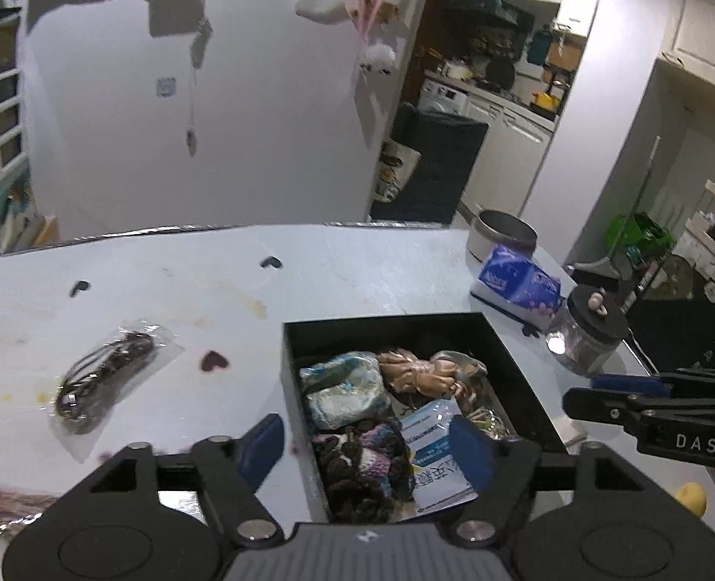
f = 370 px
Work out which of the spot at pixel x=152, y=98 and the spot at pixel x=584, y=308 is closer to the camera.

spot at pixel x=584, y=308

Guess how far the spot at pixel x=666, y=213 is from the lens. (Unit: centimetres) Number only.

146.4

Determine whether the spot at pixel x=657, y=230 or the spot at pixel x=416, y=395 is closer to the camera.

spot at pixel x=416, y=395

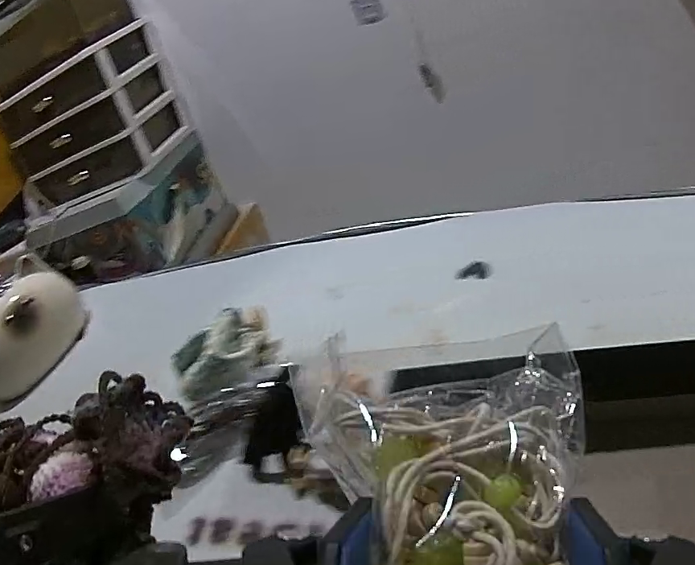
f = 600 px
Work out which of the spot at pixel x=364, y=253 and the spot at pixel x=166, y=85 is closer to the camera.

spot at pixel x=364, y=253

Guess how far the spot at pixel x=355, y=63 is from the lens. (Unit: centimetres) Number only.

115.7

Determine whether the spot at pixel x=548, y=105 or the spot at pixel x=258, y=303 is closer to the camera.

spot at pixel x=258, y=303

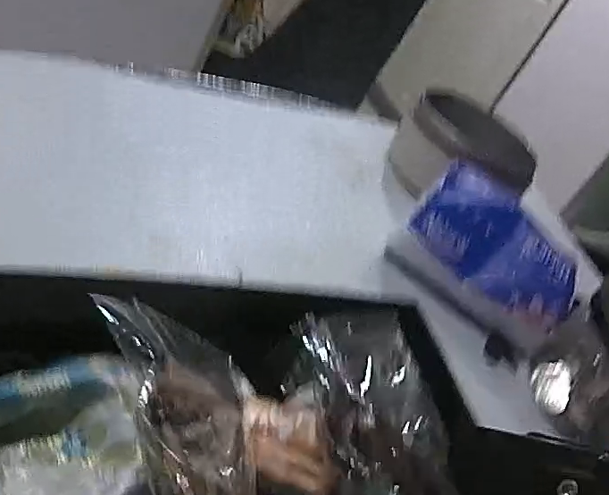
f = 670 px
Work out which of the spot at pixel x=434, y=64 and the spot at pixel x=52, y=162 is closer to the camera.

spot at pixel x=52, y=162

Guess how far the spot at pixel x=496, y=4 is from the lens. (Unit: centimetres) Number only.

200.5

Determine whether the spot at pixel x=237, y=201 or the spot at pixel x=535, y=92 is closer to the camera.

spot at pixel x=237, y=201

